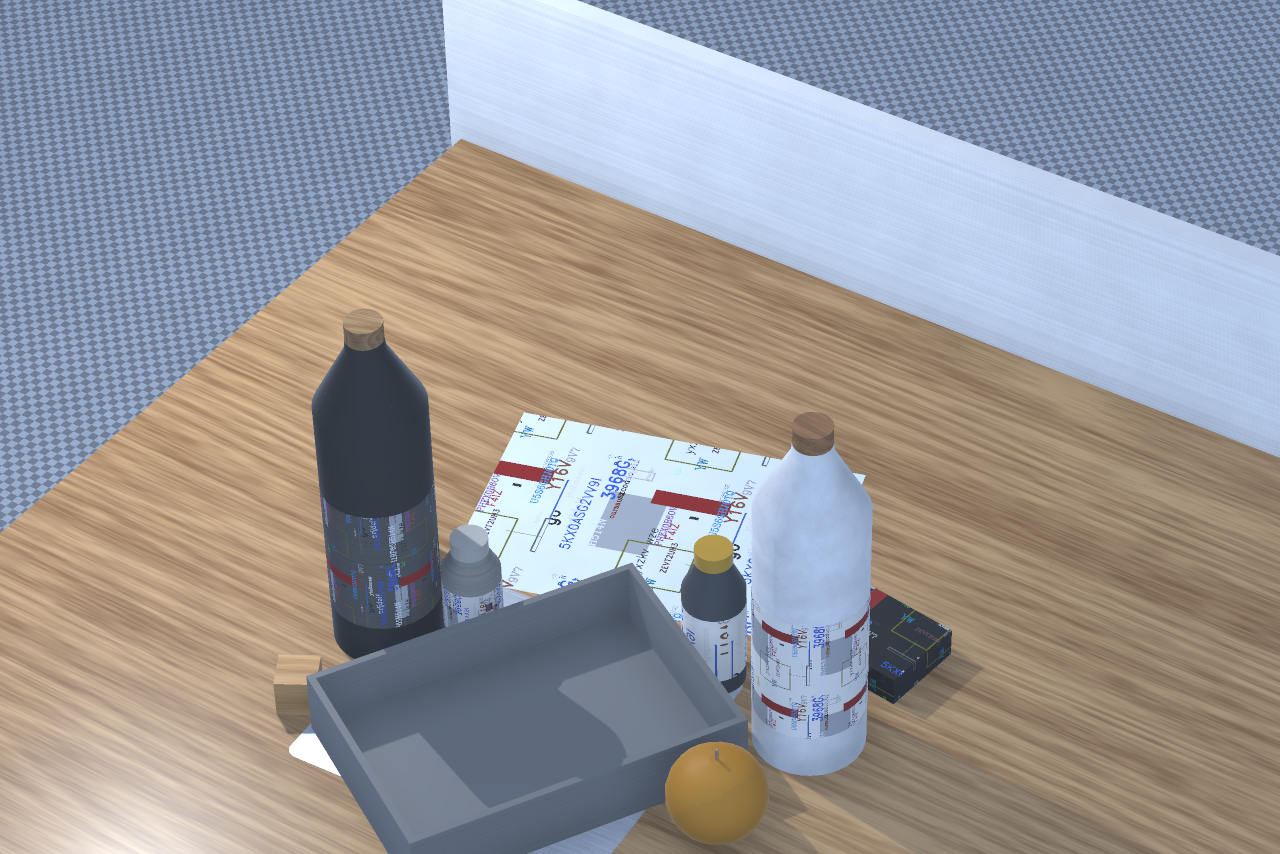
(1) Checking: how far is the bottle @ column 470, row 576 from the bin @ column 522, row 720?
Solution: Roughly 12 cm.
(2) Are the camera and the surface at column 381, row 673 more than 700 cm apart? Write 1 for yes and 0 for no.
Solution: 0
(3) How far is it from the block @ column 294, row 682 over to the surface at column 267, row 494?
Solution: 26 cm
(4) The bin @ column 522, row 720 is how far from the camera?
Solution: Roughly 291 cm.
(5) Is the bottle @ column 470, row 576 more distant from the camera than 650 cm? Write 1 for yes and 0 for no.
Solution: 0
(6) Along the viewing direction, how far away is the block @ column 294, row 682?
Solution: 290 cm from the camera.
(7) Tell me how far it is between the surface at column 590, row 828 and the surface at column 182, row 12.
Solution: That's roughly 216 cm.
